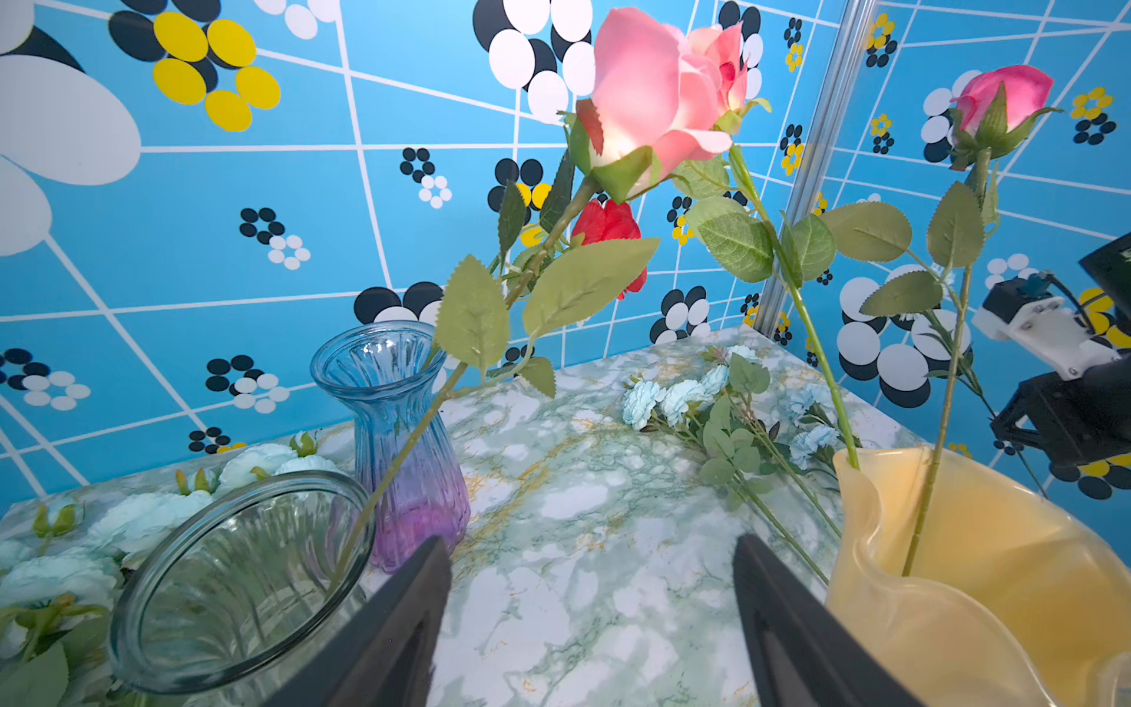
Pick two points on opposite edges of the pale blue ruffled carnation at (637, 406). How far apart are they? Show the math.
True size: about 7.2 cm
Edge pixels: (626, 423), (654, 382)
Size in the image = sqrt((654 - 626)^2 + (423 - 382)^2) = 50 px
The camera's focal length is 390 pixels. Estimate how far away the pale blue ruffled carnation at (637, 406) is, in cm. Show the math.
Distance from the camera = focal length * true size / size in the image = 390 * 7.2 / 50 = 56.2 cm
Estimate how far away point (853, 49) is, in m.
0.668
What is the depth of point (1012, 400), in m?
0.362
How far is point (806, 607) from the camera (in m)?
0.076
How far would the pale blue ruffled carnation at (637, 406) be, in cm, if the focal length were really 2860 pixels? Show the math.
Distance from the camera = focal length * true size / size in the image = 2860 * 7.2 / 50 = 411.8 cm
